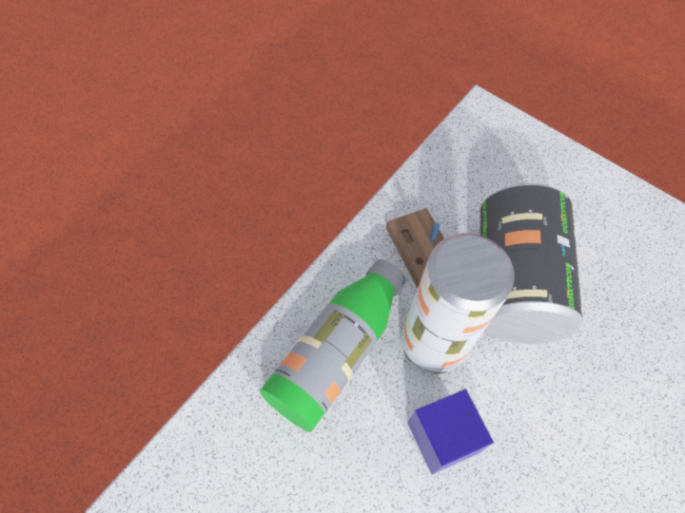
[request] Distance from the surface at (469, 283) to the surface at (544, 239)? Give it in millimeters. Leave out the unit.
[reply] 118
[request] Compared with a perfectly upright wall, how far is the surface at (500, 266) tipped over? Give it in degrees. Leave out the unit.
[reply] 90
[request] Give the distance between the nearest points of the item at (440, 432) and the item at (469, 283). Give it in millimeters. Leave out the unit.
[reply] 23
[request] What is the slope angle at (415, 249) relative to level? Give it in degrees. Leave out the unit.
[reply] 0
